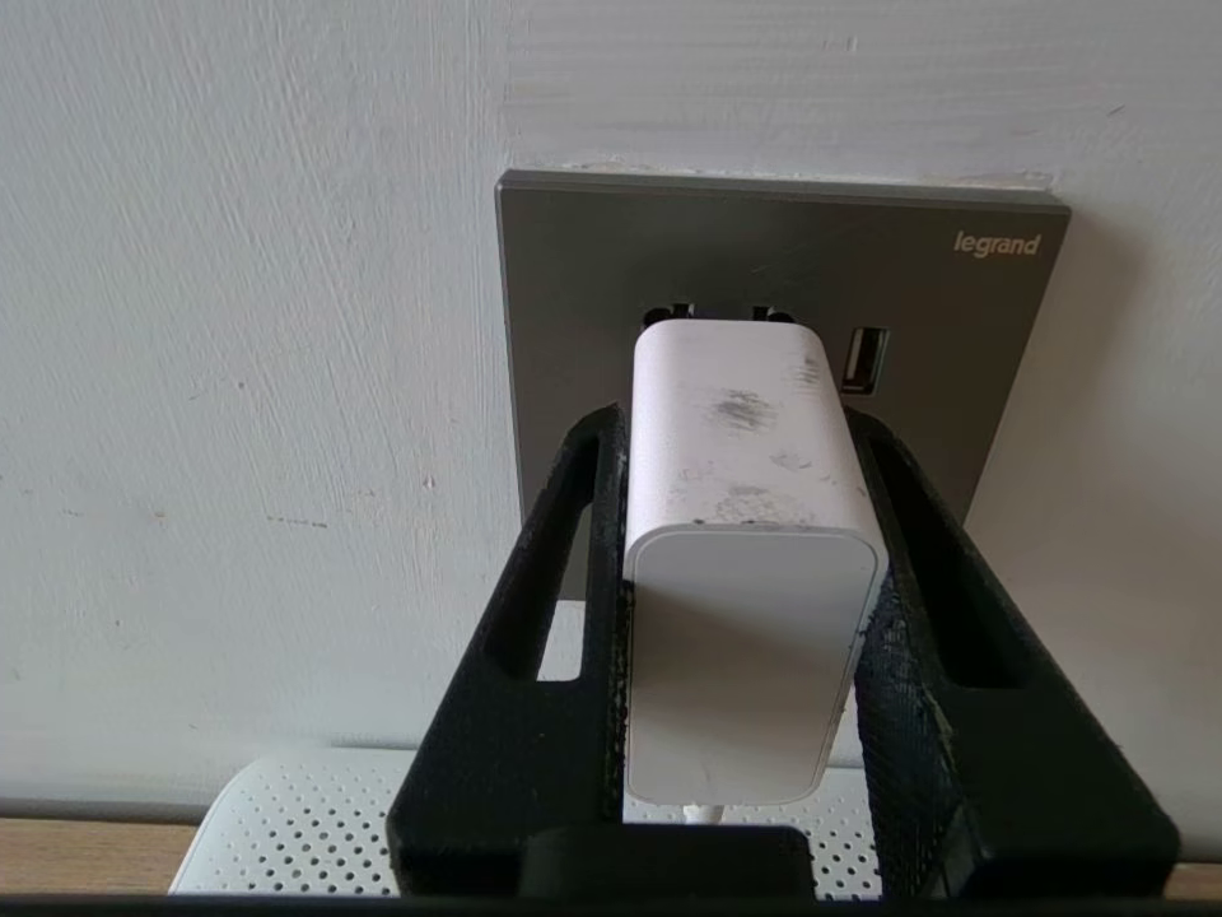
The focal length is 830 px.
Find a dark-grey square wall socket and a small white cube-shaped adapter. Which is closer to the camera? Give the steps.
Dark-grey square wall socket: pixel (908, 269), depth: about 12.3 cm
Small white cube-shaped adapter: pixel (755, 555), depth: about 9.0 cm
Compare the depths: 9.0 < 12.3
Closer: small white cube-shaped adapter
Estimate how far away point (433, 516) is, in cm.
16.8
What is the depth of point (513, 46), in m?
0.114
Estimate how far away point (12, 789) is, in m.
0.237
